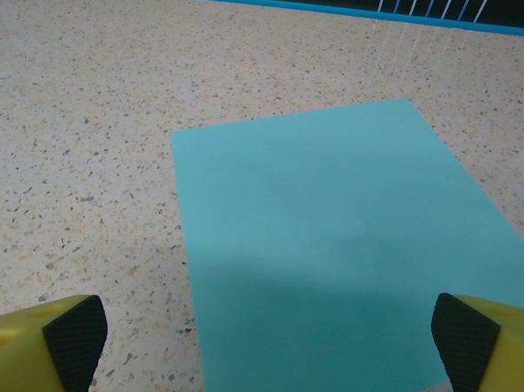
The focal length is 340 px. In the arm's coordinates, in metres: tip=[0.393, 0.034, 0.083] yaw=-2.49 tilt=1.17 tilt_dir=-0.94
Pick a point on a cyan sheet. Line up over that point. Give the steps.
Cyan sheet: at (333, 234)
Where the gripper would land: (260, 375)
Error right in the image ≈ 0.042 m
Error up in the image ≈ 0.073 m
Image right, in the arm's axes = (cos(yaw), sin(yaw)) = (cos(-2.49), sin(-2.49)) = (-0.795, -0.606)
Image up, in the arm's axes = (-sin(yaw), cos(yaw)) = (0.606, -0.795)
Move = error right × image right + error up × image up = 0.042 × (-0.795, -0.606) + 0.073 × (0.606, -0.795) = (0.011, -0.083) m
New position = tip + move = (0.393, 0.034) + (0.011, -0.083) = (0.404, -0.049) m
Distance to move = √(0.011² + (-0.083)²) = 0.084 m
Lined up before moving (within 0.02 m)? 0.084 ≥ 0.02, so no
